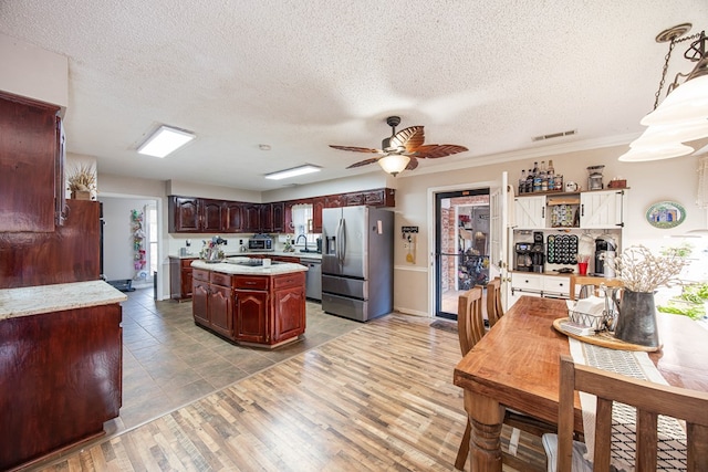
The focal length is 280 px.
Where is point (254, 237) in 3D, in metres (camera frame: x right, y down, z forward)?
(-2.47, 0.03, 7.03)

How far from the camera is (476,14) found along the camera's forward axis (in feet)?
4.62

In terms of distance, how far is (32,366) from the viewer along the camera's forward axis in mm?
1667

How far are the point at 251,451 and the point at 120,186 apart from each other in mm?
5597

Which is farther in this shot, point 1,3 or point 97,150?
point 97,150

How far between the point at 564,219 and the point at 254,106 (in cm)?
366

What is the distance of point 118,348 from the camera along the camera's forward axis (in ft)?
6.52

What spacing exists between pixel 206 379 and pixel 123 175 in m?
4.60

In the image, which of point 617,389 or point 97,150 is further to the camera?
point 97,150

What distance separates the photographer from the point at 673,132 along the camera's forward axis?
4.51 feet

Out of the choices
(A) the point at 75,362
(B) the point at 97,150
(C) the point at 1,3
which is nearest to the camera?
(C) the point at 1,3

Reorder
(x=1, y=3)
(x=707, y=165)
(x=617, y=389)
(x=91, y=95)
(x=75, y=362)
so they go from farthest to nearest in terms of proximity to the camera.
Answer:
(x=707, y=165), (x=91, y=95), (x=75, y=362), (x=1, y=3), (x=617, y=389)

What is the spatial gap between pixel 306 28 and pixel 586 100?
2294 mm

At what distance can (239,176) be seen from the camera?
5340 mm

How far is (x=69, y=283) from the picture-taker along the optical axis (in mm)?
2645

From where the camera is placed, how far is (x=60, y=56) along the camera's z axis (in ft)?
5.69

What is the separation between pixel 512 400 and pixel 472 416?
0.60 feet

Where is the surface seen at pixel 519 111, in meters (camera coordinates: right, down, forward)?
(1.49, -1.12, 2.53)

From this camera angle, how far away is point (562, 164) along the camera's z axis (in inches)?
137

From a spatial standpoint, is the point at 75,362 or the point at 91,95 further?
the point at 91,95

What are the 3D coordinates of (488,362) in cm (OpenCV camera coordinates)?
(59, 55, 123)

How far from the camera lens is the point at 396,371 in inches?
108

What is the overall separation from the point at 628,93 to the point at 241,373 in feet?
13.4
